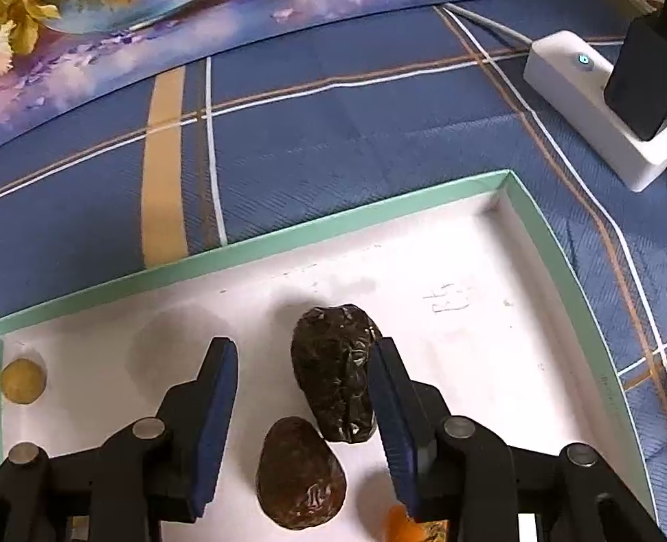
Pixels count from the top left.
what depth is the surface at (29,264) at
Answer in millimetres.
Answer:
about 220 millimeters
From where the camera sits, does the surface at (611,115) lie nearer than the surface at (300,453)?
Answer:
no
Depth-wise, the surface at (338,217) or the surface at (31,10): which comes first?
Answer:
the surface at (338,217)
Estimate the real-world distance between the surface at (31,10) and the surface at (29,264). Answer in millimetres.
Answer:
about 196 millimeters
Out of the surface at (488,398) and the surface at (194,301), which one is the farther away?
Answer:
the surface at (194,301)
